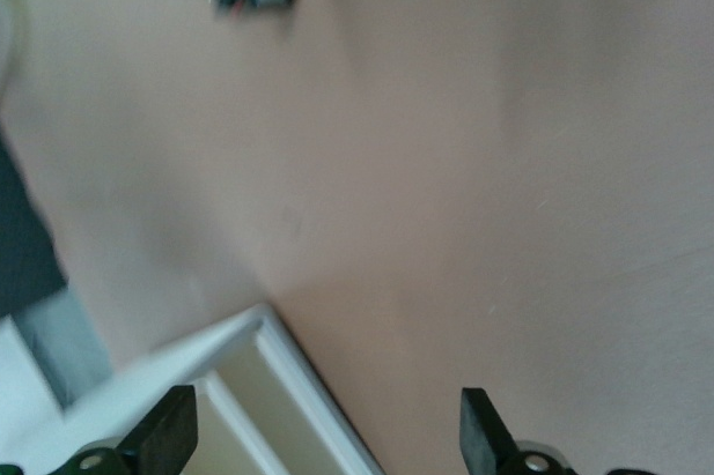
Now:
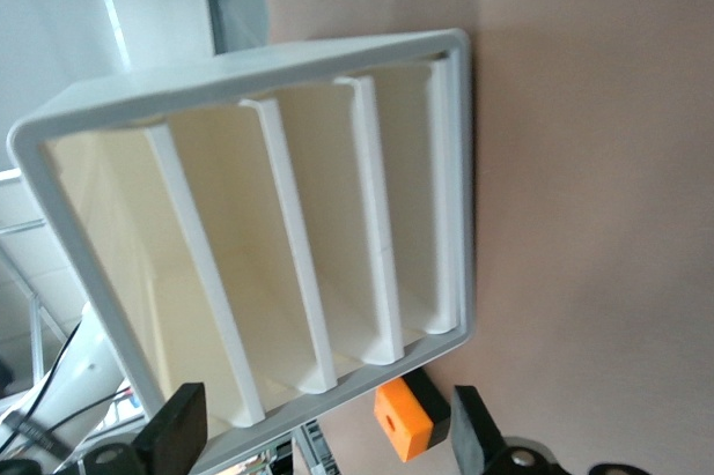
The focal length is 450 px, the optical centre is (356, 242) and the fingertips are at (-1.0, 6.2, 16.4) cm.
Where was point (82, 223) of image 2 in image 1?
out of view
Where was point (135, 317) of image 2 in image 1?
out of view
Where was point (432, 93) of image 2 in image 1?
[266, 354]
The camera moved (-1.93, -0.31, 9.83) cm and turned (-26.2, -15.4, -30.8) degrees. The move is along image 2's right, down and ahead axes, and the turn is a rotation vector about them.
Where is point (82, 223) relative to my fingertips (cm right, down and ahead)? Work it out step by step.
Match in image 1: out of view, so can't triangulate
Depth ≈ 25.1 cm
Right of the camera = (x - centre x) · depth / focal length = (82 - 356) · 25.1 / 450 = -15.3 cm
Down from the camera = (y - centre y) · depth / focal length = (223 - 242) · 25.1 / 450 = -1.1 cm
Offset = (right, down, depth) - fingertips = (-15.3, -1.1, 25.1) - (-1.0, 6.2, 16.4) = (-14.3, -7.3, 8.7) cm
Between the fingers? no
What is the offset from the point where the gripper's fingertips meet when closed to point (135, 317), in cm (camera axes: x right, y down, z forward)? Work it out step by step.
Match in image 1: out of view, so can't triangulate
Depth ≈ 29.1 cm
Right of the camera = (x - centre x) · depth / focal length = (135 - 356) · 29.1 / 450 = -14.3 cm
Down from the camera = (y - centre y) · depth / focal length = (317 - 242) · 29.1 / 450 = 4.8 cm
Offset = (right, down, depth) - fingertips = (-14.3, 4.8, 29.1) - (-1.0, 6.2, 16.4) = (-13.3, -1.4, 12.7) cm
Between the fingers? no
